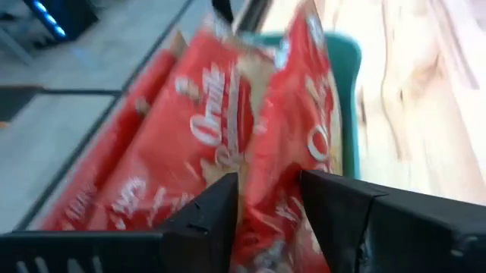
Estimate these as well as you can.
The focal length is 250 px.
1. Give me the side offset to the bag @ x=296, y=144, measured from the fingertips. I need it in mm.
10 mm right
